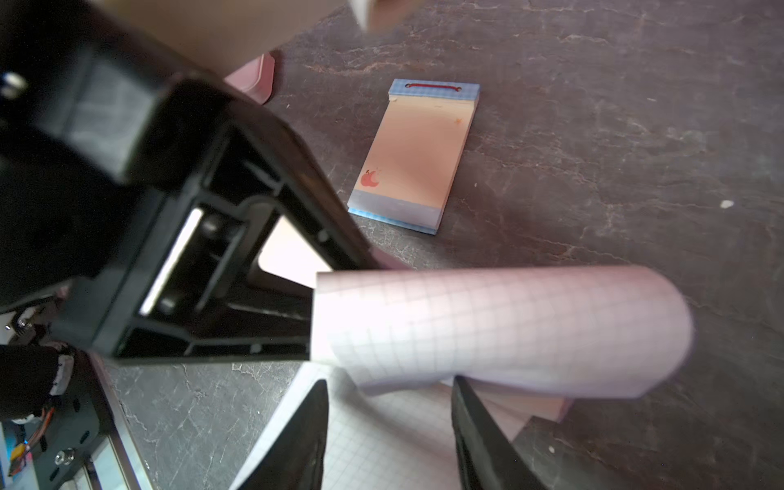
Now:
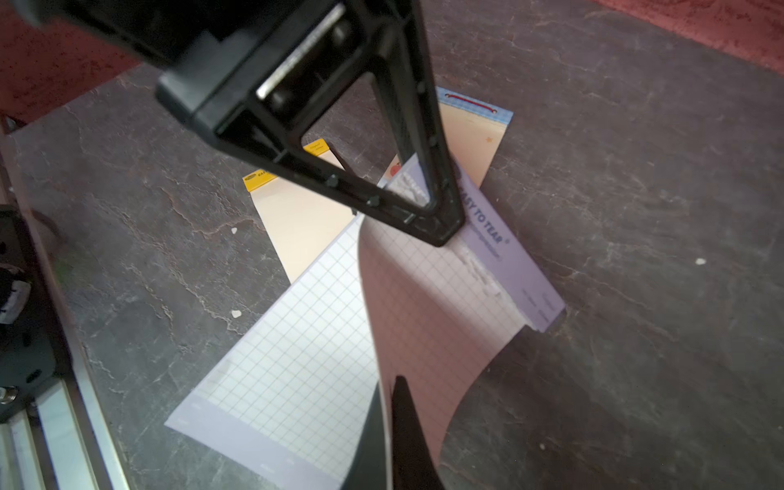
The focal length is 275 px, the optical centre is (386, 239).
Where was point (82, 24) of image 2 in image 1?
moved
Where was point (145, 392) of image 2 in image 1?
[172, 438]
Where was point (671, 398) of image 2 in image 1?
[702, 375]
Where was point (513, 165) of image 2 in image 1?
[489, 142]
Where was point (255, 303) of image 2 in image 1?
hidden
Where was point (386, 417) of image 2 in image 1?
moved
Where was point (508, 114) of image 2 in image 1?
[475, 88]
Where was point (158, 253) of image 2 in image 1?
hidden
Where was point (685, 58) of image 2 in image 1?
out of view
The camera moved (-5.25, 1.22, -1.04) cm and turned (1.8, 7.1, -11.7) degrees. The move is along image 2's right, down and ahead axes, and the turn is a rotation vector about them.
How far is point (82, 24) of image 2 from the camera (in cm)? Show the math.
Match in image 1: it moved, so can't triangulate
Depth: about 4.5 cm
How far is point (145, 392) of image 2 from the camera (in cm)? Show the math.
Match in image 1: (172, 438)
Lens distortion: small, but non-square pixels can throw off triangulation
Depth: about 21.8 cm
